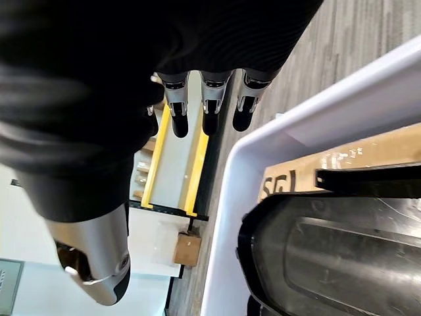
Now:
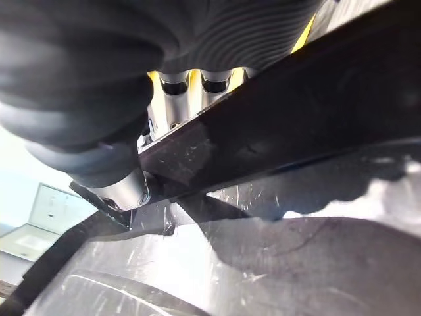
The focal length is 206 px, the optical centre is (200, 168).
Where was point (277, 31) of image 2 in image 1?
on the gripper
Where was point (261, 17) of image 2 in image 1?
on the gripper
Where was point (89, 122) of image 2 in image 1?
on the gripper
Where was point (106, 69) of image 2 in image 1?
on the gripper
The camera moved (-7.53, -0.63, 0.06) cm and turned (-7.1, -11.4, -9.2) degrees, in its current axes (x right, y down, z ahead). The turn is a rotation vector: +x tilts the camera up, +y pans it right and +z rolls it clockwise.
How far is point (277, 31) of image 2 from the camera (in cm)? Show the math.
In image 1: it moves with the camera, so can't triangulate
Depth ~ 7.0 cm
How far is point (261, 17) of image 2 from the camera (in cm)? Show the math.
In image 1: it moves with the camera, so can't triangulate
Depth ~ 6.3 cm
